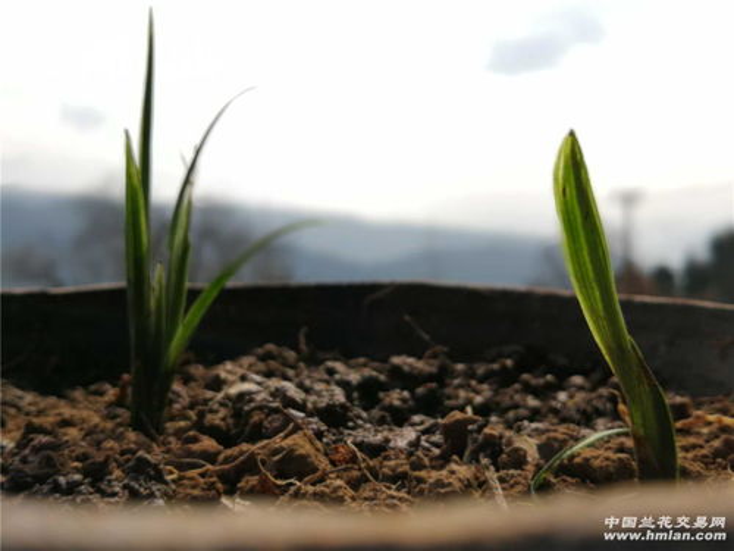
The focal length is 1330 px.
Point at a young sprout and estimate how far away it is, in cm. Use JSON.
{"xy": [163, 281], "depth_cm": 32.7}
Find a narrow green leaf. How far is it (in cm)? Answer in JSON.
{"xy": [609, 315], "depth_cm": 25.3}
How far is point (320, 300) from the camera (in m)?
0.424
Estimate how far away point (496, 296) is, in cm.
40.8
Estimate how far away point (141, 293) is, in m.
0.319
